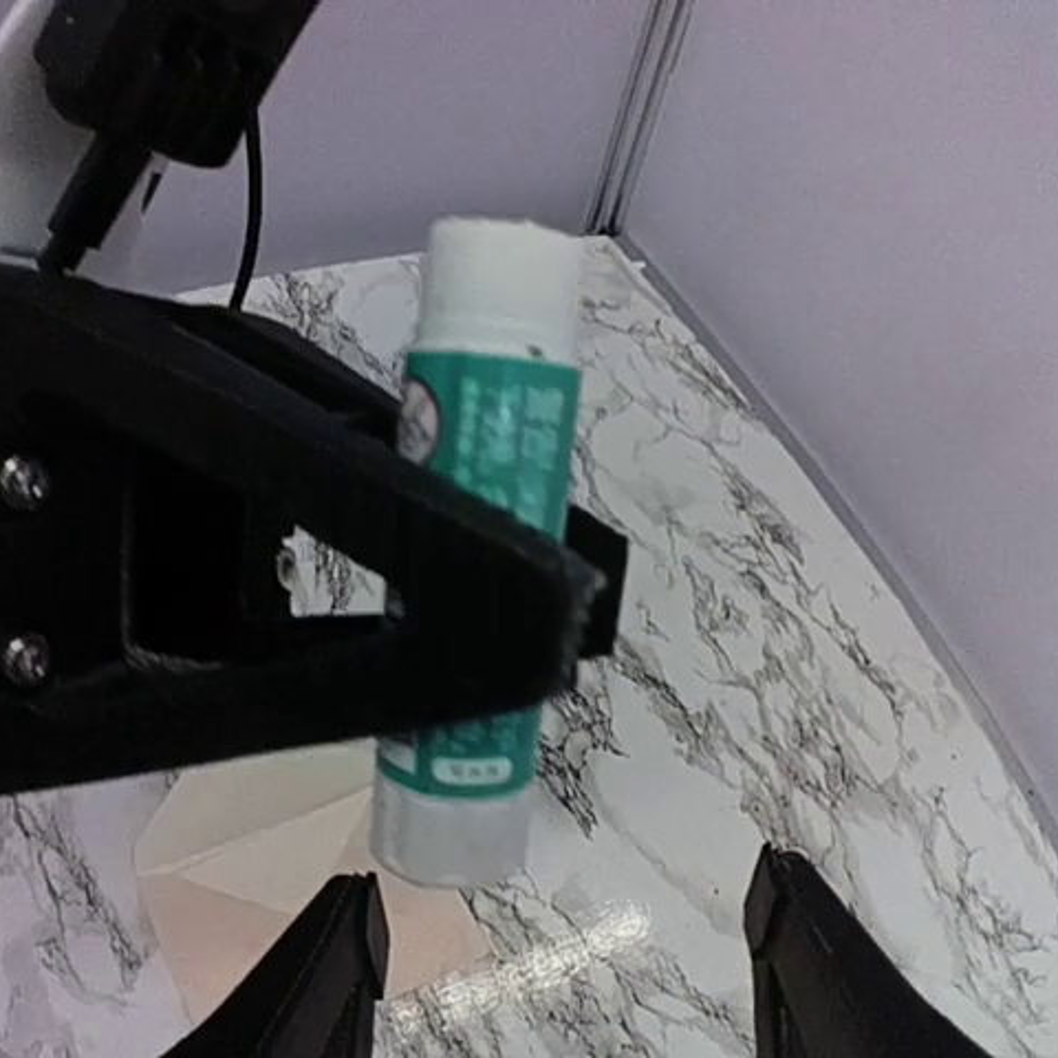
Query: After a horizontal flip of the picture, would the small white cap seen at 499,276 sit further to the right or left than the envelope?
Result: left
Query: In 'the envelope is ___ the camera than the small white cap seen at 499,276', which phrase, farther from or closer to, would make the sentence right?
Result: farther from
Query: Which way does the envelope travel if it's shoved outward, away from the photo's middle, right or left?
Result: left
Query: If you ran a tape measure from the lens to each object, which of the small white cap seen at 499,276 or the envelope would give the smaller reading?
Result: the small white cap
